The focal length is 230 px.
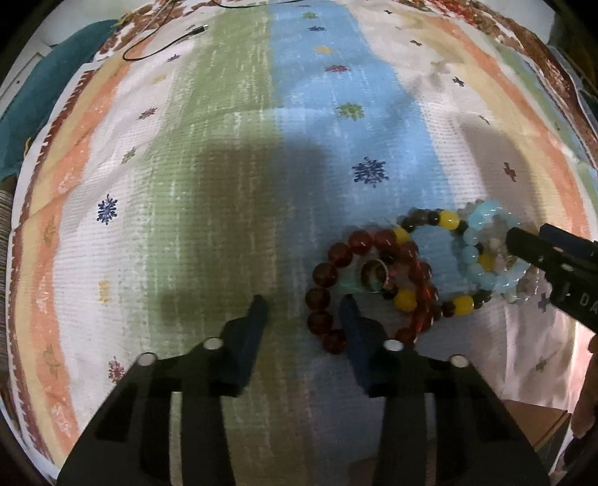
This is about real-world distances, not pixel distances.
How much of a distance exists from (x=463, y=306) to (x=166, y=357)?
178 millimetres

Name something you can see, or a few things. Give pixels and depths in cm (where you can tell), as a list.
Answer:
- striped cloth (231,157): 13.7 cm
- metal ring (373,274)
- black cable (197,30)
- teal cushion (33,93)

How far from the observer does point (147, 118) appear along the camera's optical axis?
0.516 ft

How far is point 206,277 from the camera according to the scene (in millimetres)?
118

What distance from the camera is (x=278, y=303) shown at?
116 mm

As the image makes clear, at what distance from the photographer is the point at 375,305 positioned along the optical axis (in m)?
0.12

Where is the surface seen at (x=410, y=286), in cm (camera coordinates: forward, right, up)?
(11.6, 6.0, -2.2)

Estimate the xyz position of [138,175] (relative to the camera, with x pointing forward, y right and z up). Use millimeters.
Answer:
(133, -123, 53)

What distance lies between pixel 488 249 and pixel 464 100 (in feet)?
0.52

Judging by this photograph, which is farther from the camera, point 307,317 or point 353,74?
point 353,74

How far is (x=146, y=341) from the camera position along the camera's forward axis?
0.11 m

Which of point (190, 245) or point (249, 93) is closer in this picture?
point (190, 245)

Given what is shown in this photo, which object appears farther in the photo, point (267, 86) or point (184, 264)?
point (267, 86)

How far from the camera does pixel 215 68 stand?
0.17 meters

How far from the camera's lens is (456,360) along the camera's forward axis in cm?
6.3

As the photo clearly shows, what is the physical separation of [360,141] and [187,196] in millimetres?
119

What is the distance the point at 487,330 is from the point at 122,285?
0.791 feet

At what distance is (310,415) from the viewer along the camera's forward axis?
0.10 meters
